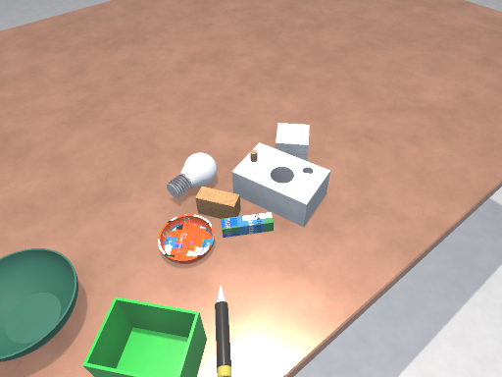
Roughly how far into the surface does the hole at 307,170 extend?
About 1.1cm.
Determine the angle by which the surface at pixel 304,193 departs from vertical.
About 90°.
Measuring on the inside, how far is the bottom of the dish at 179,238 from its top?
About 1.3cm.
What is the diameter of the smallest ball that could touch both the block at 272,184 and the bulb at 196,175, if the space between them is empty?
About 3.2cm.
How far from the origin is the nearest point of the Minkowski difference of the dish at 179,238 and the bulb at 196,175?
About 3.1cm.
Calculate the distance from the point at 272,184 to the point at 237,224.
About 7.0cm.
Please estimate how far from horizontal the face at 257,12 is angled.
About 0°.
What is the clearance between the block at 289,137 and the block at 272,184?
About 0.9cm.
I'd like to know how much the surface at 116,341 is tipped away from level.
About 90°.
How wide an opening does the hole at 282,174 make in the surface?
About 3.2cm.
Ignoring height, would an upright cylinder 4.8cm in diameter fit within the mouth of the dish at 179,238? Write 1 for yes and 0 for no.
1
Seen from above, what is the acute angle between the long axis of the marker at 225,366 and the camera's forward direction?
About 4°.
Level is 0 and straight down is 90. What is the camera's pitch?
About 47°.
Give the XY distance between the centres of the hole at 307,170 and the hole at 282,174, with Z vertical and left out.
About 3.7cm.
